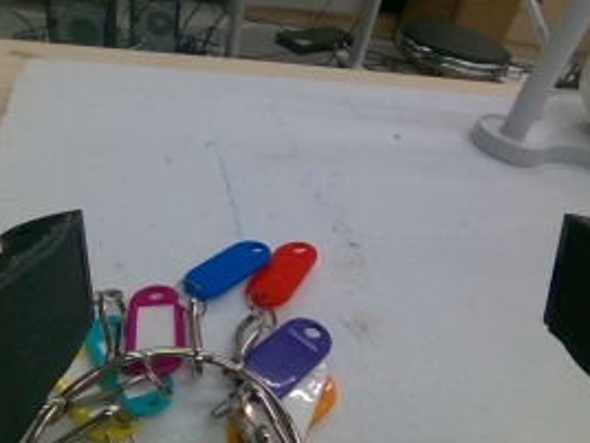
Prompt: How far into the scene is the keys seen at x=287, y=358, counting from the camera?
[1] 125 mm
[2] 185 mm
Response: [2]

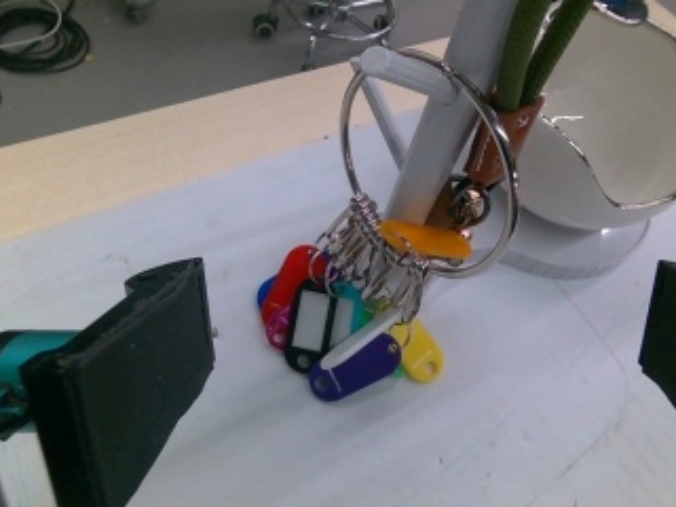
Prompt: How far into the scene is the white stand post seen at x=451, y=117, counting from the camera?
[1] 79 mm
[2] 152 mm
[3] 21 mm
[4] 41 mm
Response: [2]

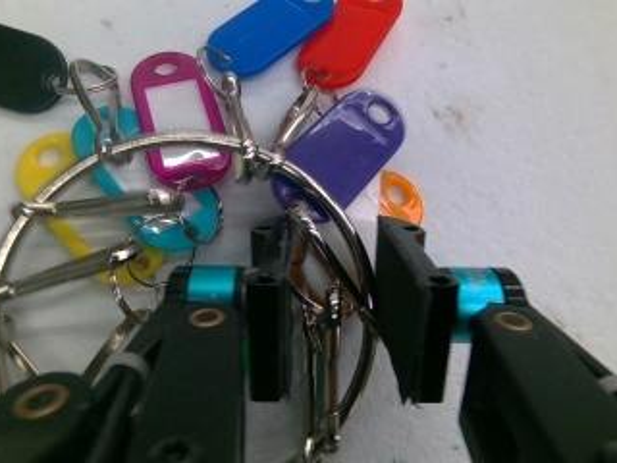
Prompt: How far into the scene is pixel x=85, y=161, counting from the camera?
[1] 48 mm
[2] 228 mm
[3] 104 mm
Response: [3]

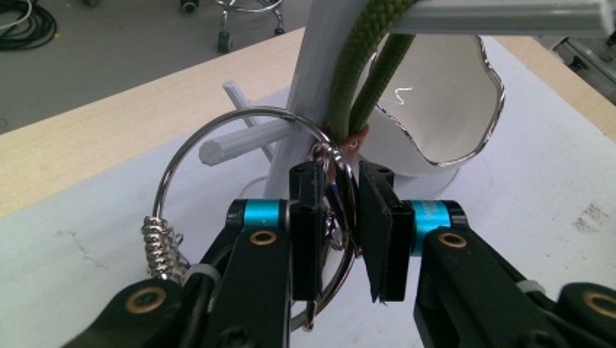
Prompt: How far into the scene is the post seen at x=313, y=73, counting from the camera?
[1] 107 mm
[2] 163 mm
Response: [1]

